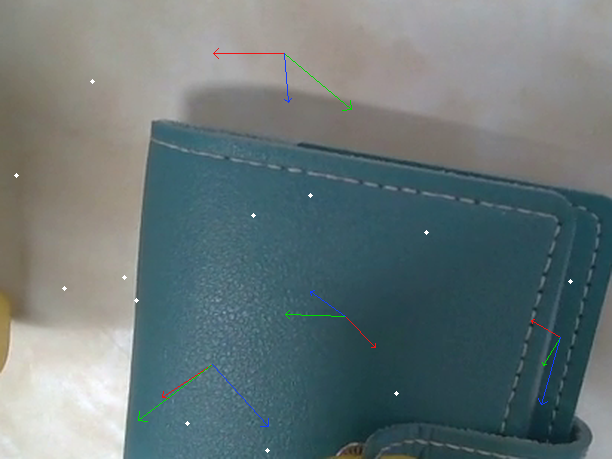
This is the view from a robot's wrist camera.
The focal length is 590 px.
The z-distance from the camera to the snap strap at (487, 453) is 9 centimetres.
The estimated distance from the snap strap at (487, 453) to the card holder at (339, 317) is 3 centimetres.
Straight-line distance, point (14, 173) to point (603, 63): 11 centimetres.
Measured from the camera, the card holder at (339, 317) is 10 centimetres away.
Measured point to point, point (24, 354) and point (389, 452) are 8 centimetres apart.
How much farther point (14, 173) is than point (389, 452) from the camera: 3 centimetres.
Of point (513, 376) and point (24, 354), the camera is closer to point (513, 376).
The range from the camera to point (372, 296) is 9 centimetres.
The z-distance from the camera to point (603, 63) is 10 centimetres.
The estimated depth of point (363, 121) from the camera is 11 centimetres.
